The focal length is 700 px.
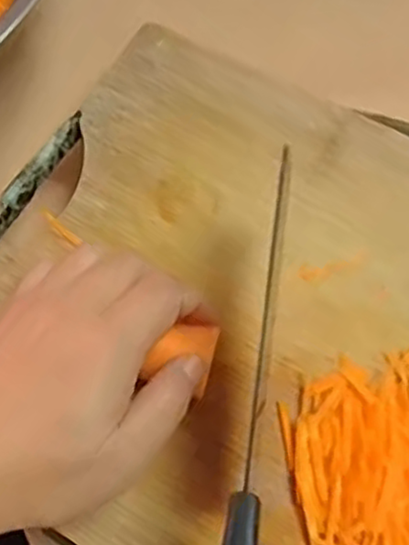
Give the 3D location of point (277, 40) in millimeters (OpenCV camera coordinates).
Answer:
(53, -175, 550)

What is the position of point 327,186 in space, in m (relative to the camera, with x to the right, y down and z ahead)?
(0.069, -0.049, 0.420)

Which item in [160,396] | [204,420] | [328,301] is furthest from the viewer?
[328,301]

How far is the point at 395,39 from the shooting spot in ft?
1.917

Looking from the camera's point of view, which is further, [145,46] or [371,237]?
[145,46]

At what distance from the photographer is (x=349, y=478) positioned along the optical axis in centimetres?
34.6

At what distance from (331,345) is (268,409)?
0.053m

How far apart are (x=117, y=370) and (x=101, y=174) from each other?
0.155 m

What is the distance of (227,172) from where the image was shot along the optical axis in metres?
0.422

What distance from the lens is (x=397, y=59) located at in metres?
0.575

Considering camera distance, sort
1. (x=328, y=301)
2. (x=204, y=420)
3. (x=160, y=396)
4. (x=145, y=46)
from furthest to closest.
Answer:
1. (x=145, y=46)
2. (x=328, y=301)
3. (x=204, y=420)
4. (x=160, y=396)

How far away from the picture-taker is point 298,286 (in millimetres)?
401

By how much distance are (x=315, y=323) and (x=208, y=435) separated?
3.50 inches

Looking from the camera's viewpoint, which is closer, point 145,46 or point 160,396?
point 160,396

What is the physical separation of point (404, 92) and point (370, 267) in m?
0.210

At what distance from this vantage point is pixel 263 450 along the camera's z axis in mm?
363

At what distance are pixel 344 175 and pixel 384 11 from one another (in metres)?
0.231

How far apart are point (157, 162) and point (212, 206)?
4.4 centimetres

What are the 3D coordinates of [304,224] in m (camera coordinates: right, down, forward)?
(0.055, -0.026, 0.409)

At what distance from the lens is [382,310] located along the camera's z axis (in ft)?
1.294

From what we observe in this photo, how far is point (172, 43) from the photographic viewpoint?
469mm

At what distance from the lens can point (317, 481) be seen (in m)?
0.348
